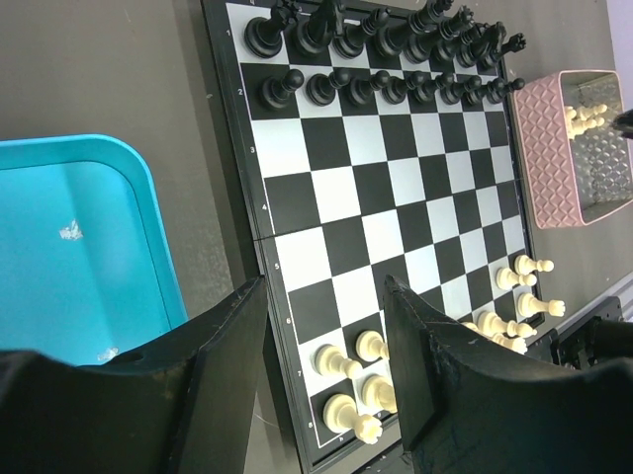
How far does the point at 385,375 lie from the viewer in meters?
0.285

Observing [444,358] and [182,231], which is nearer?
[444,358]

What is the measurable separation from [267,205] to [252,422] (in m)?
0.139

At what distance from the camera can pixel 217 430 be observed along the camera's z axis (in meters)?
0.084

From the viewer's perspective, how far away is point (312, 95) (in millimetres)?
255

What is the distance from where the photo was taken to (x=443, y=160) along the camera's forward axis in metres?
0.333

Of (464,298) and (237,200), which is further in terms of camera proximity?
(464,298)

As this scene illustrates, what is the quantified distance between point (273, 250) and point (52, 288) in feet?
0.380

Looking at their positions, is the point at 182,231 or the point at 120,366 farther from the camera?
the point at 182,231

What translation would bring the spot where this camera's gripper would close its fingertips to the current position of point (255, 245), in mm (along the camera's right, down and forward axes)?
(-41, -14, 84)

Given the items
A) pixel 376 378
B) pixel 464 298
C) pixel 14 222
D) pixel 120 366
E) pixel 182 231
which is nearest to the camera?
pixel 120 366

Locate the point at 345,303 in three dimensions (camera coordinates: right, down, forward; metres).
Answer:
(0.017, 0.046, 0.267)

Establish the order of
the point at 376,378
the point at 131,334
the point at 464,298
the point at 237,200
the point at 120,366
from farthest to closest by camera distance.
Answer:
the point at 464,298, the point at 376,378, the point at 237,200, the point at 131,334, the point at 120,366

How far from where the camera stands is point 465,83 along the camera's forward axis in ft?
1.132

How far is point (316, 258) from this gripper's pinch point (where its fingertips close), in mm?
107

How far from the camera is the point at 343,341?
0.265m

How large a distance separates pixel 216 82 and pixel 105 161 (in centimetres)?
8.7

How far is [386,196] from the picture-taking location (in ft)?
0.961

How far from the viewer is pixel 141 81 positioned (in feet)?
0.718

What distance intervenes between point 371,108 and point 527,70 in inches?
11.67

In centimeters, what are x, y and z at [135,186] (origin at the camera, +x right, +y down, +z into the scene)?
(-9.6, -2.7, 19.8)

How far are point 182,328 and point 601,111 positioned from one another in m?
0.600

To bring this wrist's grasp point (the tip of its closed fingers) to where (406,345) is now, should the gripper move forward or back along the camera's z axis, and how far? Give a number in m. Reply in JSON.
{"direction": "back", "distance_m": 0.043}

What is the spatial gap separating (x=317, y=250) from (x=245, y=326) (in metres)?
0.149

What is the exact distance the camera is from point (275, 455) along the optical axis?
0.835 ft

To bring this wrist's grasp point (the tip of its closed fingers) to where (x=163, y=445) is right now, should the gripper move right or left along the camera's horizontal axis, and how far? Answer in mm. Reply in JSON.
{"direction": "left", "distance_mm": 27}

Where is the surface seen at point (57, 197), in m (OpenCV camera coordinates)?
(-0.132, -0.020, 0.192)
